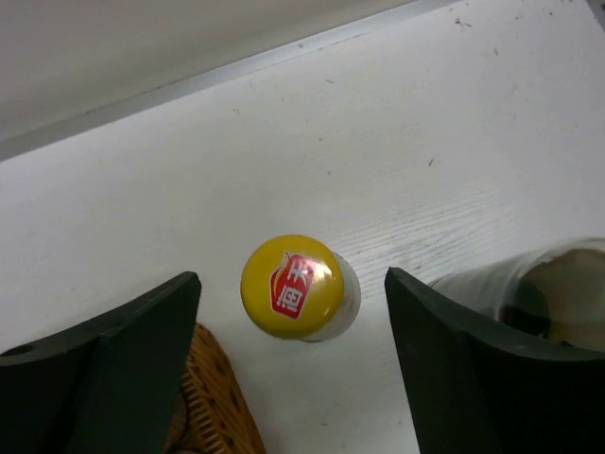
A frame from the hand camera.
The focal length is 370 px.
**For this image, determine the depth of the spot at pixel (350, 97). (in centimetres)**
33.5 cm

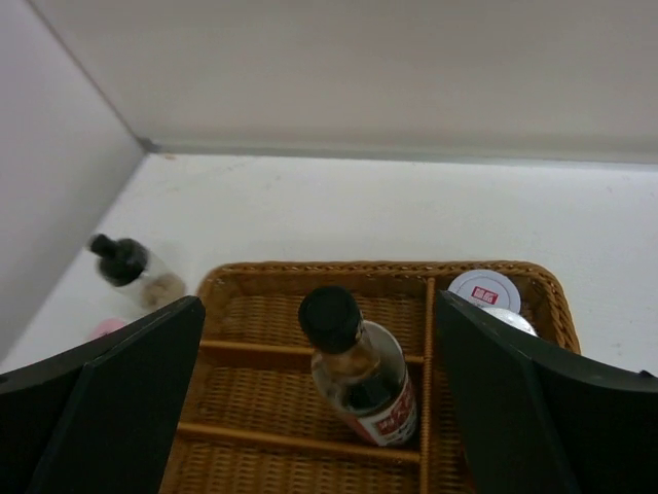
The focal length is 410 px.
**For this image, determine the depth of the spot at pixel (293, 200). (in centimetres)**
61.5 cm

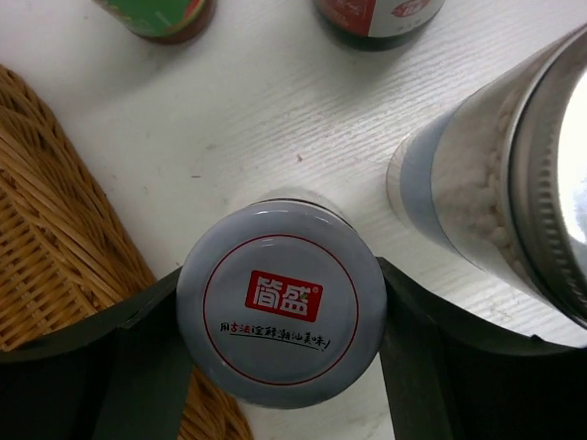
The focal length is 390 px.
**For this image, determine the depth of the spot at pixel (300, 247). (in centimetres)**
10.6 cm

